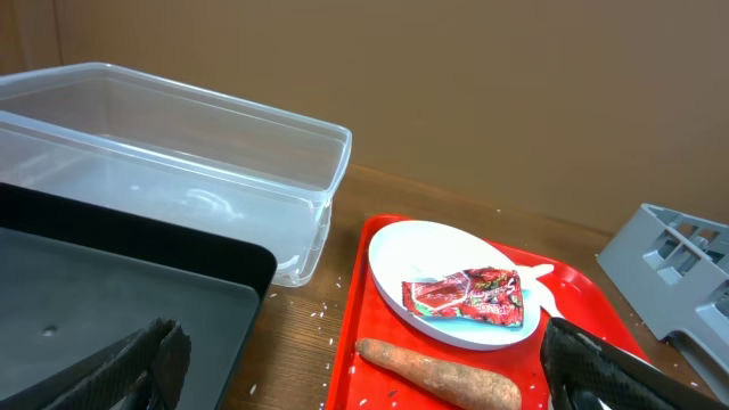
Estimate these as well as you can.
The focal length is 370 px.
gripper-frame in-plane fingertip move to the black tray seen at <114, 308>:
7in left; 5in down
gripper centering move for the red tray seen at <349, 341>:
0in left; 6in down
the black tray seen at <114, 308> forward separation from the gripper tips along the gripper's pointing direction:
6in
